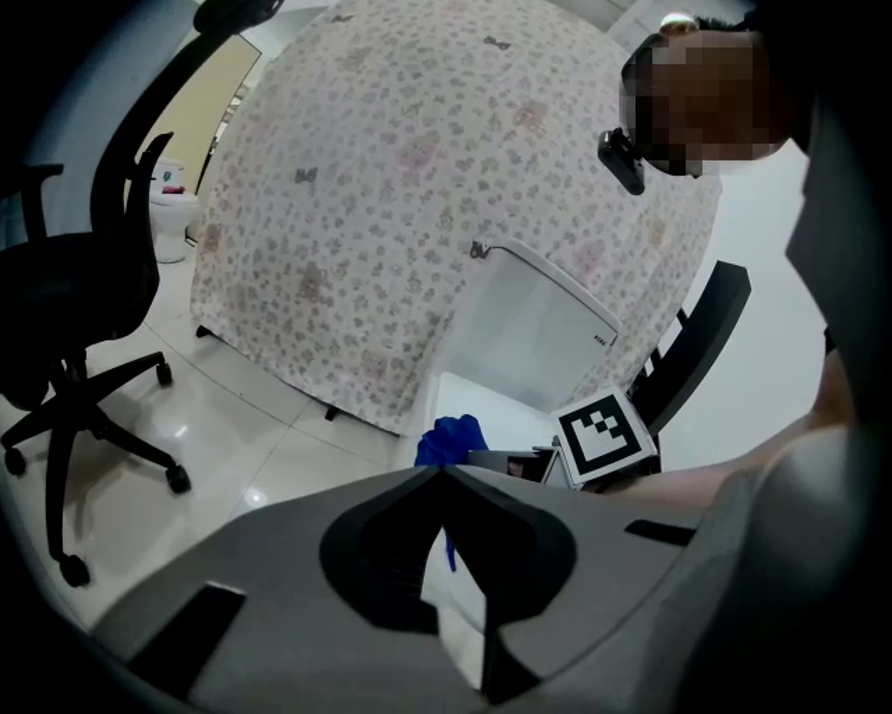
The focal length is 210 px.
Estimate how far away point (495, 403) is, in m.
0.40
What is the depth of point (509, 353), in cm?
41.9
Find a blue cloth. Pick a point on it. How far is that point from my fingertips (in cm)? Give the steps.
Where the fingertips would meet: at (464, 451), depth ≈ 11.0 cm
Blue cloth: at (453, 437), depth ≈ 24.8 cm
Forward = object depth - fingertip depth = 24.8 - 11.0 = 13.8 cm
Right of the fingertips ≈ -0.3 cm
Down from the fingertips ≈ 4.8 cm
Straight-line distance = √(forward² + right² + down²) = √(13.8² + (-0.3)² + 4.8²) = 14.6 cm
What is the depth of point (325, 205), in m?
0.46
